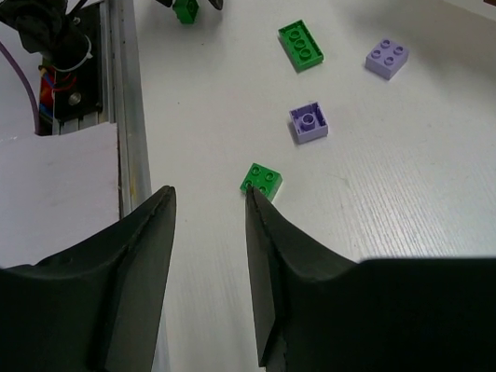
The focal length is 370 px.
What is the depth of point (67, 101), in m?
0.507
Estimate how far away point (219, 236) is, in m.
0.379
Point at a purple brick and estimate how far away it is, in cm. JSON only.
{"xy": [388, 57], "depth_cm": 38.5}
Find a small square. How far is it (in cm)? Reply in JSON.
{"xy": [185, 6], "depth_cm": 49.0}
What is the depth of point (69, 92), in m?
0.513
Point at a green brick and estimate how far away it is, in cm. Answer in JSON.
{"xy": [305, 54], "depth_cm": 43.4}
